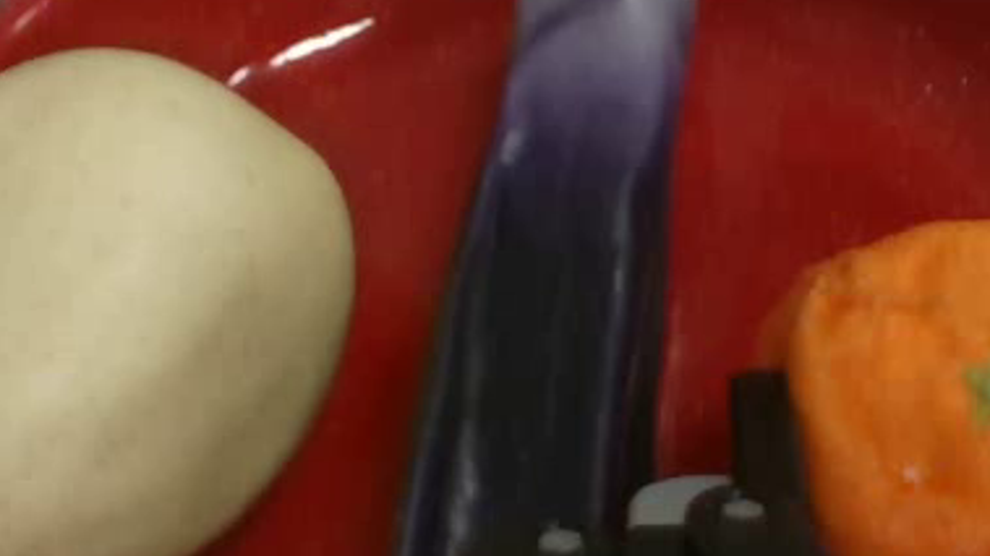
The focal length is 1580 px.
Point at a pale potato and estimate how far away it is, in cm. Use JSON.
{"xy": [111, 254], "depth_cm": 21.4}
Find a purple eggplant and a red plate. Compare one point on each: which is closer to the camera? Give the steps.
Purple eggplant: at (534, 437), depth ~ 22.5 cm
Red plate: at (928, 45), depth ~ 27.0 cm
Comparison: 22.5 < 27.0
Closer: purple eggplant
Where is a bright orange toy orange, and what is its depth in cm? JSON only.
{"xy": [970, 364], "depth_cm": 16.9}
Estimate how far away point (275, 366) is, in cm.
23.2
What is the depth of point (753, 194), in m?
0.272
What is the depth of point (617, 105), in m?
0.248
